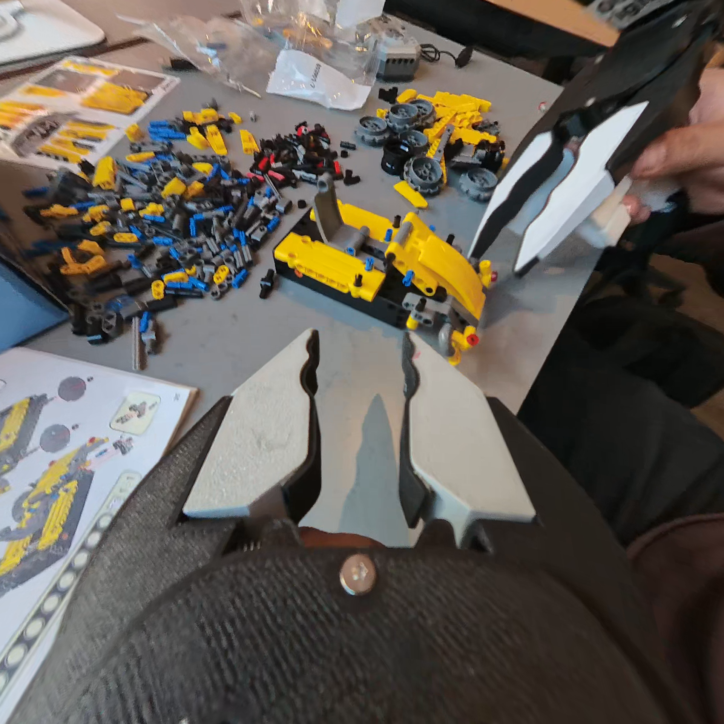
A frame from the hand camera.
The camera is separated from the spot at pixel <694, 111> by 18.9 centimetres.
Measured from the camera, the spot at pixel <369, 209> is 27.8 centimetres away.
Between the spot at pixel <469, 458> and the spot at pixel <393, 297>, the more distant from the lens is the spot at pixel <393, 297>.
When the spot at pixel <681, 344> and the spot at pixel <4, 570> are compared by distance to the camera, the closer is the spot at pixel <4, 570>.
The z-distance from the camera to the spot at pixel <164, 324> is 20.5 centimetres.
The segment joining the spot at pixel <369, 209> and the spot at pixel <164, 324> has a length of 19.5 centimetres.
